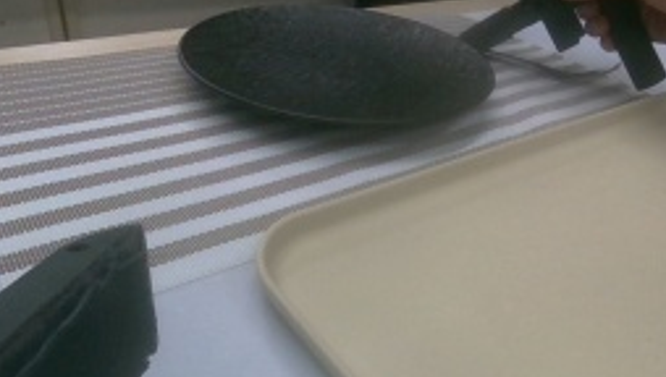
The distance between the lens and the cream tray at pixel (x=538, y=289) is 23.4 cm.
Between point (x=221, y=318) and point (x=625, y=6), the greater distance from the camera belongs to point (x=625, y=6).
The image puts point (x=481, y=234) at a depth of 26.2 cm.
Checking point (x=397, y=37) against point (x=300, y=221), the one with less depth is point (x=300, y=221).
